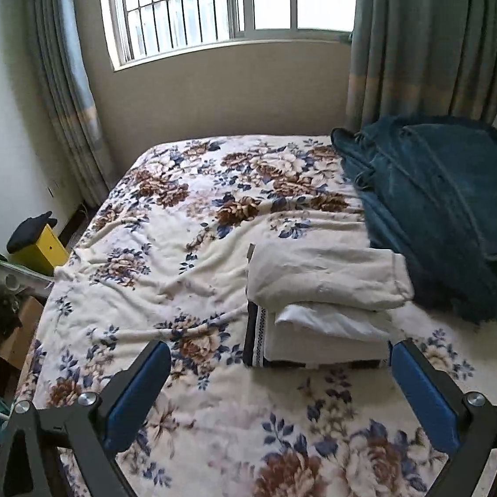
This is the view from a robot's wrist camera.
The photo places the beige garment located at column 286, row 272 at a depth of 45.5 cm.
The depth of the floral fleece blanket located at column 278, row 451 is 41.0 cm.
Physically, the beige garment located at column 286, row 272 is about 29.4 cm in length.
